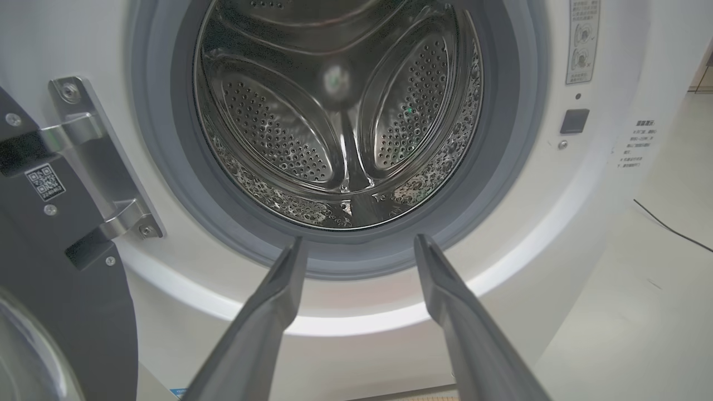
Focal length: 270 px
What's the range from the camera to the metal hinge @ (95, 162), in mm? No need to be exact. 201
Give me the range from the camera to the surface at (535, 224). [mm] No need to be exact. 294
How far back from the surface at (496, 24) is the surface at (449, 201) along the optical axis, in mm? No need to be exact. 89
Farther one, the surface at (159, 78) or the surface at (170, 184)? surface at (170, 184)
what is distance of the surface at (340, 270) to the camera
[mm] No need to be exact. 313
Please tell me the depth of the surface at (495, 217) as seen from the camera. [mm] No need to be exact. 288
